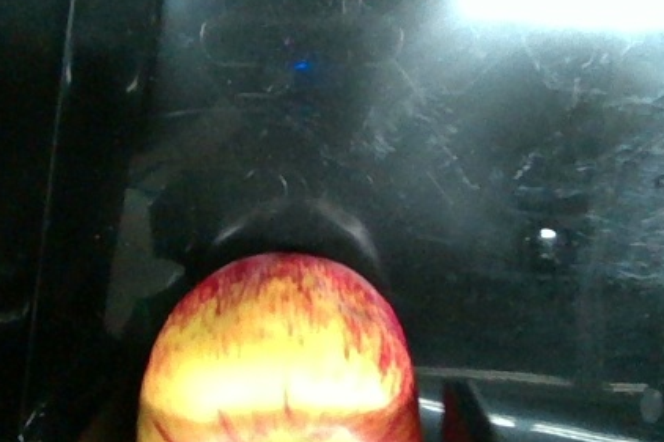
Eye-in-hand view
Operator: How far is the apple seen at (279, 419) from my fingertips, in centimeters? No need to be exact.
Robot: 4 centimeters
